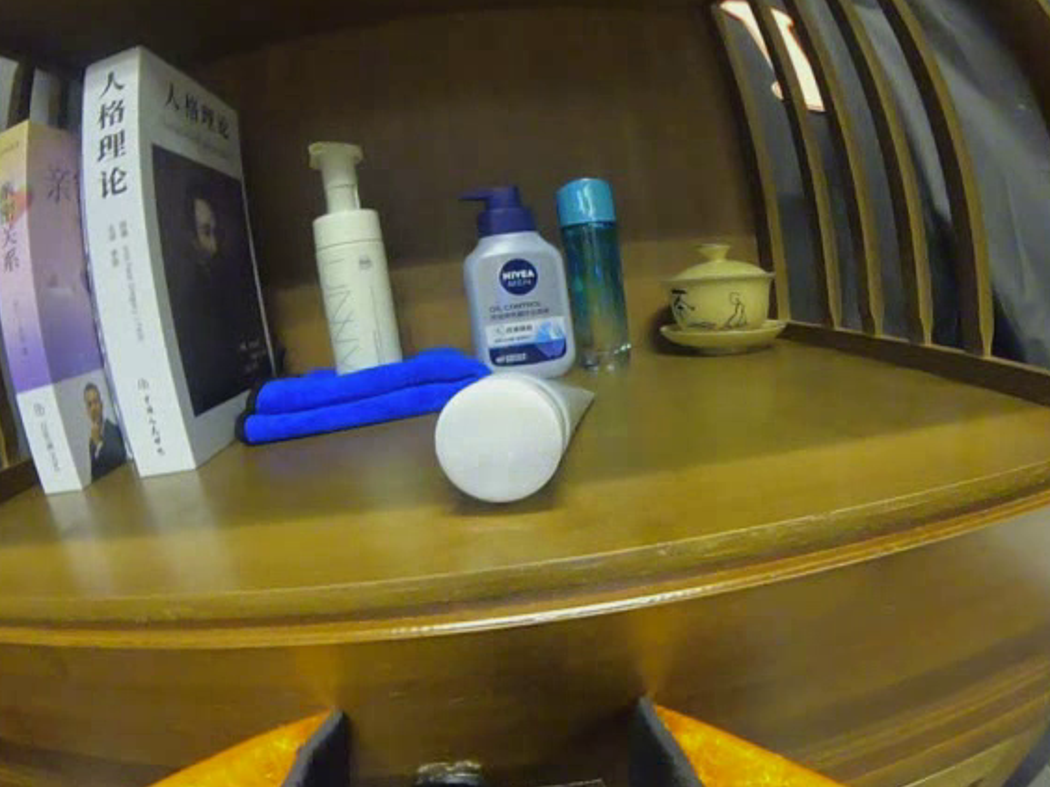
how far away is the tube from the camera in this shot
(in centimeters)
16.7 centimetres
What's the tube's width (centimeters)?
3.7 centimetres
What is the distance between the countertop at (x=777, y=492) and the tube at (x=509, y=434), measured point to point (centimeters)?
7.8 centimetres
